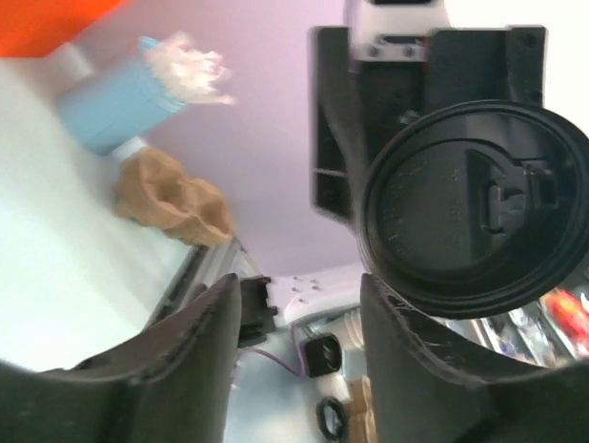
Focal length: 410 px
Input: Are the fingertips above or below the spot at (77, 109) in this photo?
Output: Below.
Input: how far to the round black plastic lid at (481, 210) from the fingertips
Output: 7.9 cm.
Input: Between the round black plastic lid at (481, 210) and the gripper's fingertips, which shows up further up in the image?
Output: The round black plastic lid at (481, 210).
